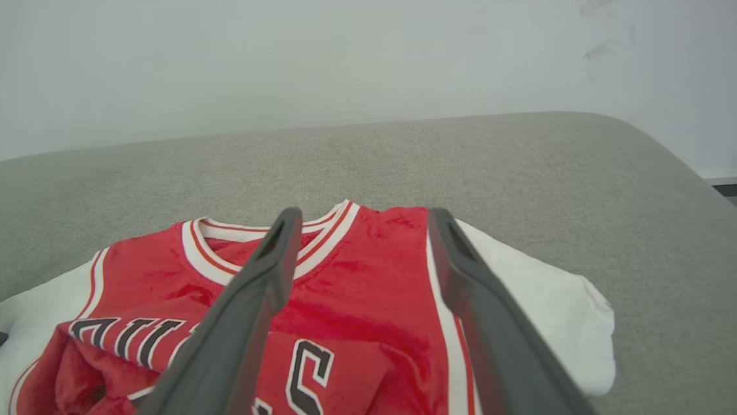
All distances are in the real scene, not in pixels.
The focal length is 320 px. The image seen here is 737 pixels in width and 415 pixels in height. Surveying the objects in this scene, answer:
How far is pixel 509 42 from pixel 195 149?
524 mm

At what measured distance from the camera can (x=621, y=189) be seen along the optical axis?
303 millimetres

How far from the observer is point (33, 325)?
0.23 meters

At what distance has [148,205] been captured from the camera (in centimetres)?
33.2

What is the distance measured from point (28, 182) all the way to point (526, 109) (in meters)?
0.81

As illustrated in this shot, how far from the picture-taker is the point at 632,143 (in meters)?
0.37

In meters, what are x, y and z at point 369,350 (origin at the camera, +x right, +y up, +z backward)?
(0.000, -0.080, -0.182)

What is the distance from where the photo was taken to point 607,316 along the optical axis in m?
0.21

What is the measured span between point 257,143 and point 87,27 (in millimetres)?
415

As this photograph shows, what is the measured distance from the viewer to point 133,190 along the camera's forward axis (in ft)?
1.17

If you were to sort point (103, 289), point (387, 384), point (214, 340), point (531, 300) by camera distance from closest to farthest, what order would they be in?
point (214, 340) → point (387, 384) → point (531, 300) → point (103, 289)

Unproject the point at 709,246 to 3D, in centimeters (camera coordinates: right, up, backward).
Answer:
(27.3, -3.1, -24.9)

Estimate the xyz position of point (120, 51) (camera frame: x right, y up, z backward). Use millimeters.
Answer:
(-449, 281, -540)

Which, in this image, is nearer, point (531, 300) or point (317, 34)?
point (531, 300)

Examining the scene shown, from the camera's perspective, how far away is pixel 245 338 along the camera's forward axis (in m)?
0.07

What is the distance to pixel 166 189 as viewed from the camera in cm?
35.2

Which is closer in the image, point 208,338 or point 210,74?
point 208,338

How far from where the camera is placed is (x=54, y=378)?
175 mm

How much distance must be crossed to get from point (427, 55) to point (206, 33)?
0.38 meters

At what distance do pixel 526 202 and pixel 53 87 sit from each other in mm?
858

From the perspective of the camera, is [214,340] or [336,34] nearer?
[214,340]

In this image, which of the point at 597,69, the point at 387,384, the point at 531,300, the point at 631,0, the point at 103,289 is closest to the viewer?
the point at 387,384

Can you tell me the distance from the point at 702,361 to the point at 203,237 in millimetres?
361
